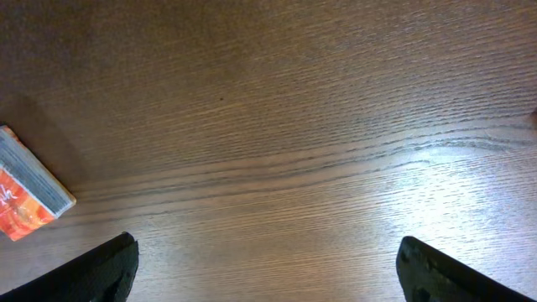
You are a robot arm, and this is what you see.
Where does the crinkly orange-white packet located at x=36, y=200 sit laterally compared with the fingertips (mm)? left: 164
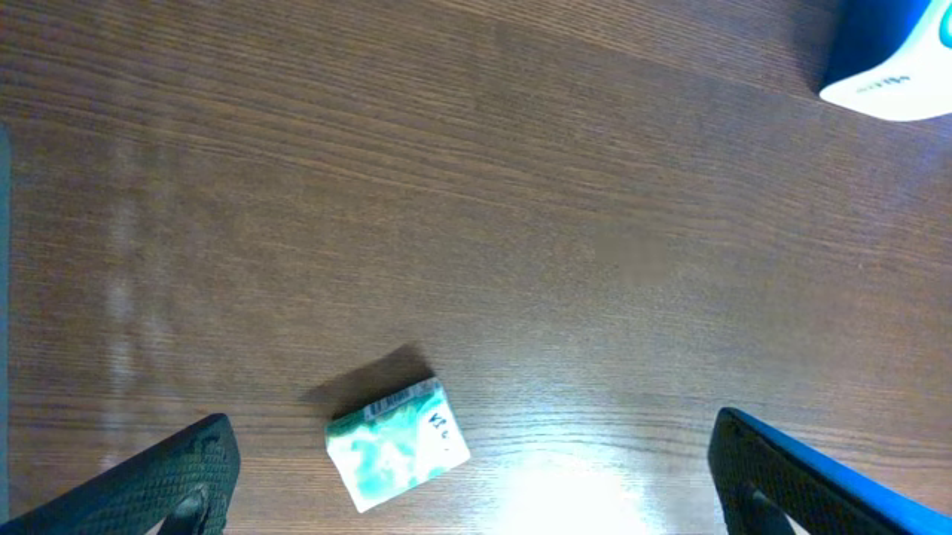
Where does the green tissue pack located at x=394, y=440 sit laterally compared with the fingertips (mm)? left: 47
